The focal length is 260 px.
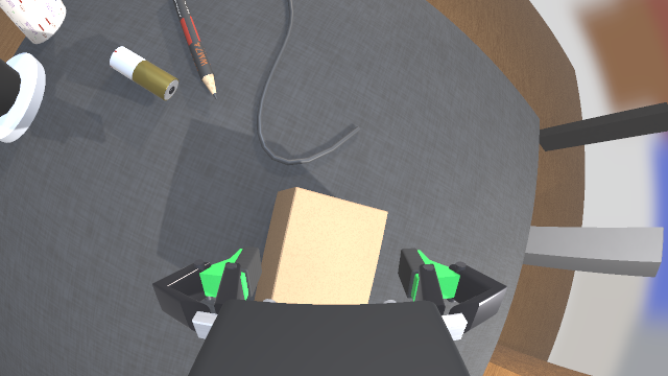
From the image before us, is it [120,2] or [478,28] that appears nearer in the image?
[120,2]

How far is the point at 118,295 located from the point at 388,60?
1.183 ft

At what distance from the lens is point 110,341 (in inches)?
5.80

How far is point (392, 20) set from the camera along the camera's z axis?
285mm

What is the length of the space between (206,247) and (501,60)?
9.113 ft

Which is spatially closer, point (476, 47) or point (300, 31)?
point (300, 31)

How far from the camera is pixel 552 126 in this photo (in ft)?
6.320

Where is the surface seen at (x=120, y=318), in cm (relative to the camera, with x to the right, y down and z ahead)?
(-18.4, 11.2, 15.6)

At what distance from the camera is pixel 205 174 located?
19.7cm

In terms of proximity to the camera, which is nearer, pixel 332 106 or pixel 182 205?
pixel 182 205

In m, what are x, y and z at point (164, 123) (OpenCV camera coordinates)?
(-0.141, -0.053, 0.185)

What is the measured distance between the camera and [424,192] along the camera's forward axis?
0.921ft

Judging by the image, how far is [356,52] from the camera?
0.259m

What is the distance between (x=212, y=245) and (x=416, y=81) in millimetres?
280

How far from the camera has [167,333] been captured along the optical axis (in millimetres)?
172

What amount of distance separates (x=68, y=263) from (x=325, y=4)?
36.7 cm

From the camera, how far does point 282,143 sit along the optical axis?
8.81 inches
